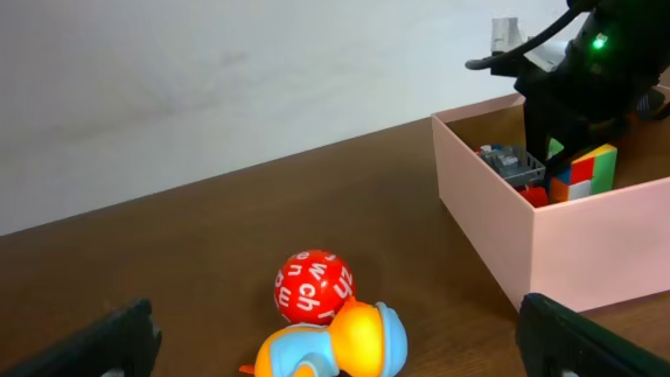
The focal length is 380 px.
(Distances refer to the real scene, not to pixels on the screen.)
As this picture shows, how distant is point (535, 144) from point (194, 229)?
41.2 cm

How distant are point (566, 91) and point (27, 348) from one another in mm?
543

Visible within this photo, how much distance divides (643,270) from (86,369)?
12.24 inches

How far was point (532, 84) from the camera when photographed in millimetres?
291

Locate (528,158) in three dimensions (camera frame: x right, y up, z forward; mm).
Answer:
(164, 26, 318)

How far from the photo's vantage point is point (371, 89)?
2.014 feet

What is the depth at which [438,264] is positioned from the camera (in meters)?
0.348

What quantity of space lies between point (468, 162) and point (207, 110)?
1.404ft

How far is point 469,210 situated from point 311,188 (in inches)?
9.67

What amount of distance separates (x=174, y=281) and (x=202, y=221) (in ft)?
0.378

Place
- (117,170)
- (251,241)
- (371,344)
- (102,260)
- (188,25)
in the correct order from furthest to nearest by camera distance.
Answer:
(117,170) > (188,25) > (102,260) > (251,241) > (371,344)

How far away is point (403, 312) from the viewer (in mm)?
311

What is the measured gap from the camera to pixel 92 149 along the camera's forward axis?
0.588m

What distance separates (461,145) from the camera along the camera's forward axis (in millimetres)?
314

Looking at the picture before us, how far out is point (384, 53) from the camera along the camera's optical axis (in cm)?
59.0

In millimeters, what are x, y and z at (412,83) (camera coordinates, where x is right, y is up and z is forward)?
(128, 174, 621)

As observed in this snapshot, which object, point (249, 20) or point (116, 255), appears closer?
point (116, 255)

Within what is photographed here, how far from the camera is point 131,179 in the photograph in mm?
619

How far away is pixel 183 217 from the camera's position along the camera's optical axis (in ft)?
1.768

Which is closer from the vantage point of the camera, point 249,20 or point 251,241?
point 251,241

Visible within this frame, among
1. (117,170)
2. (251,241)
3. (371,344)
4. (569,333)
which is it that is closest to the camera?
(569,333)

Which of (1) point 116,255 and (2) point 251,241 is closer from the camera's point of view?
(2) point 251,241

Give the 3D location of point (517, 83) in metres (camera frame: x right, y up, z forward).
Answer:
(0.149, 0.086, 0.304)
